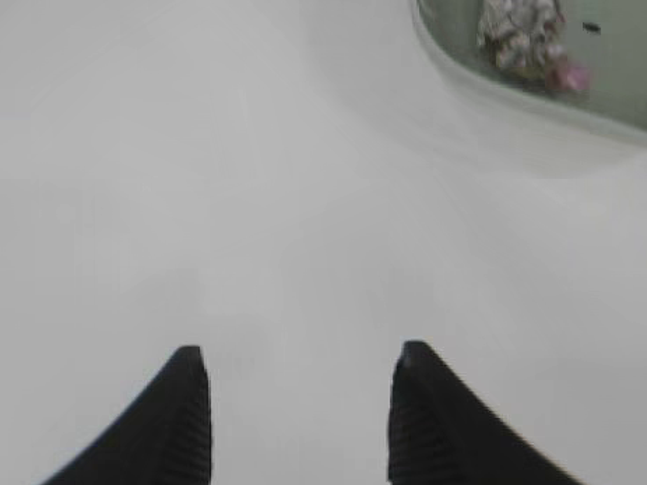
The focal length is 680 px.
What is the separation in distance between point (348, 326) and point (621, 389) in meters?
0.12

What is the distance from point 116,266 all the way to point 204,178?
0.06 m

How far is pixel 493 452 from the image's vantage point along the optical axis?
8.5cm

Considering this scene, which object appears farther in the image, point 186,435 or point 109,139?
point 109,139

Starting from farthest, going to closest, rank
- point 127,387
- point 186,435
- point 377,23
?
point 127,387 → point 377,23 → point 186,435

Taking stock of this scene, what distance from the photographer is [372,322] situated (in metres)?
0.32

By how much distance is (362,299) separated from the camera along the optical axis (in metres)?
0.32

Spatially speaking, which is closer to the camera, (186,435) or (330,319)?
(186,435)

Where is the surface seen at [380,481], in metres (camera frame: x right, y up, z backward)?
(0.027, -0.112, -0.328)

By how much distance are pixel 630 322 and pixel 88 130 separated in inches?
10.39

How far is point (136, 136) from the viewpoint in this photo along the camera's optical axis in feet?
1.06

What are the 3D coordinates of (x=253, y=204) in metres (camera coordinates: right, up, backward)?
(-0.033, 0.018, -0.321)

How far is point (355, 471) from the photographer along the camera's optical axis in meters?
0.33

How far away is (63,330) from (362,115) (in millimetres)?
179

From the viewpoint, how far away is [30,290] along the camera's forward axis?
1.099 feet

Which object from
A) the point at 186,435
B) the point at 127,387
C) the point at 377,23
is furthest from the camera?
the point at 127,387

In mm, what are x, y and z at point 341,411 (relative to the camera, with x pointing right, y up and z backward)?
(8, -80, -327)

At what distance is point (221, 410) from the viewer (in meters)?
0.33

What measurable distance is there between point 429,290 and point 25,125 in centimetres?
20.8

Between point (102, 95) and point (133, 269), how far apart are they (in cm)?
8.4

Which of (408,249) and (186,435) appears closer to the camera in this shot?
(186,435)

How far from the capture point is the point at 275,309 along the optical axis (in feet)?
1.06

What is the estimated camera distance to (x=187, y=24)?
12.43 inches
